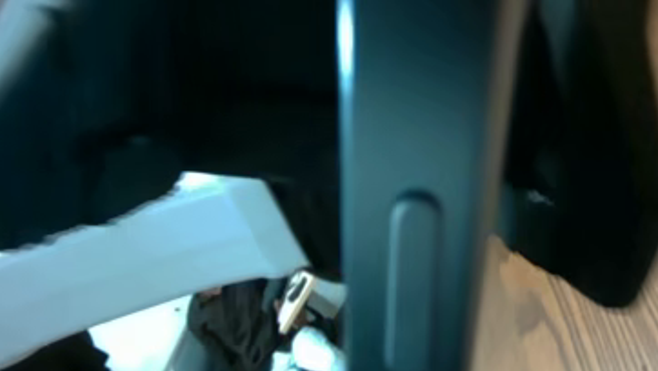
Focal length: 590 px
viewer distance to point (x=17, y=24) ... 7 centimeters
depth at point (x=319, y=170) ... 14 centimeters
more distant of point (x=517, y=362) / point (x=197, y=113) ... Point (x=517, y=362)
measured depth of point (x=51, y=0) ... 7 centimeters
